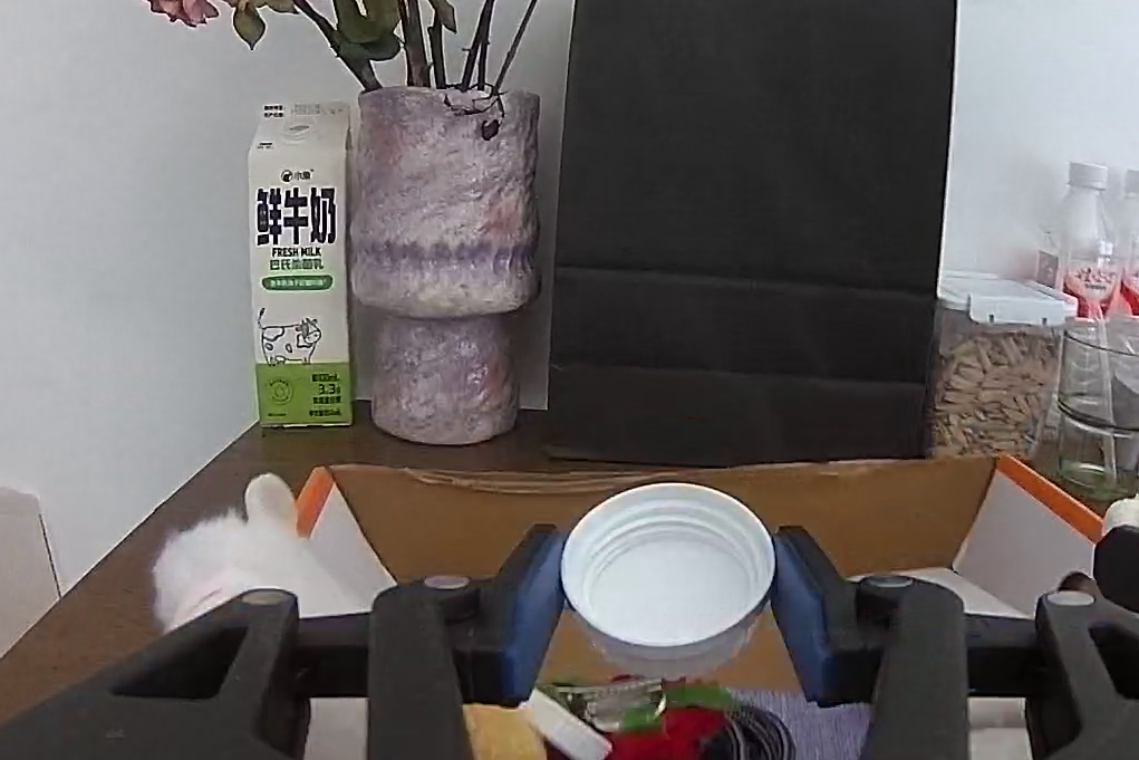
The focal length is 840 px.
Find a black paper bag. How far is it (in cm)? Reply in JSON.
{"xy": [751, 220], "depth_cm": 53.4}
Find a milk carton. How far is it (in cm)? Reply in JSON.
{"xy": [301, 287], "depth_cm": 54.9}
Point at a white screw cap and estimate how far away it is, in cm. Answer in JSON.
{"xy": [669, 583], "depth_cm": 13.4}
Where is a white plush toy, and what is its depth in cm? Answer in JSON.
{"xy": [232, 566], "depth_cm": 17.6}
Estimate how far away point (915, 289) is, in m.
0.538
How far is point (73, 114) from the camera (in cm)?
60.1
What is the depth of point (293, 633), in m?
0.088
